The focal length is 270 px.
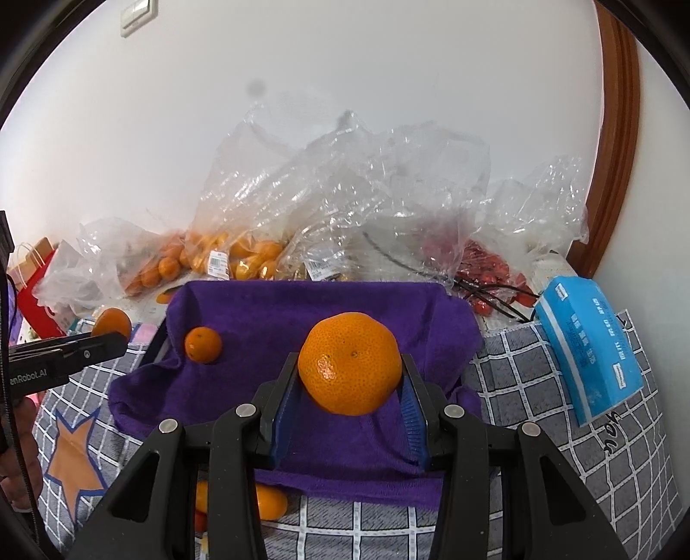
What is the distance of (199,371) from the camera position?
247 mm

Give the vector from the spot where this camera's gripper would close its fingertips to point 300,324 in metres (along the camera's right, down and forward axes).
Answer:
(-0.056, -0.002, 0.163)

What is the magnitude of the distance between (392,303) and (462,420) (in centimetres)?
21.6

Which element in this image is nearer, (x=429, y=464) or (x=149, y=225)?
(x=429, y=464)

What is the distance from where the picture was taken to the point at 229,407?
21.9 centimetres

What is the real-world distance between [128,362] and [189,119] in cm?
36.8

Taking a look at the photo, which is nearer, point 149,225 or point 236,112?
point 236,112

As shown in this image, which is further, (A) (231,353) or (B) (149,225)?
(B) (149,225)

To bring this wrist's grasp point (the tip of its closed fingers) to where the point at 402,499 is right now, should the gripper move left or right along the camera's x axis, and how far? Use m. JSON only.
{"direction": "right", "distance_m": 0.035}

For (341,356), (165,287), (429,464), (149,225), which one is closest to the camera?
(429,464)

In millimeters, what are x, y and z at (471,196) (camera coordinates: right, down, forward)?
(108, -86, 208)

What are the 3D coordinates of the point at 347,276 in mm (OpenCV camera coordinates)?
(-3, -19, 310)

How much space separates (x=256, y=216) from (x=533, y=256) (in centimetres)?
40.9

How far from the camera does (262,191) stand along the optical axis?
322 mm

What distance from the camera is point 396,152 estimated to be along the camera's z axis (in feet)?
0.611

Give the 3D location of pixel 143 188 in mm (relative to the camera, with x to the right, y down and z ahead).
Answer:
(-396, -200, 366)

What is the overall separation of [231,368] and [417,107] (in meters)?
0.394

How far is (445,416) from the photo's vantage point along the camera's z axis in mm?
73

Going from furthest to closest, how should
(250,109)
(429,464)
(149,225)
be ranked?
(149,225)
(250,109)
(429,464)

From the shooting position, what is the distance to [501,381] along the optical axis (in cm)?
22.1

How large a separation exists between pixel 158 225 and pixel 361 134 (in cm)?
42.5

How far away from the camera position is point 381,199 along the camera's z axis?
0.833ft

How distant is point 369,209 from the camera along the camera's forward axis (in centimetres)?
26.4

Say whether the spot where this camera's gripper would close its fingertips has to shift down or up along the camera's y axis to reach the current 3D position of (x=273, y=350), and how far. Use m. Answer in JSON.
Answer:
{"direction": "down", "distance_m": 0.024}

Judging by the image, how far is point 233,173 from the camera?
298 millimetres

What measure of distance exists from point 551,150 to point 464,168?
28.7 cm

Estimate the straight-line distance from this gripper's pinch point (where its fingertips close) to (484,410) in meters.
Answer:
0.160
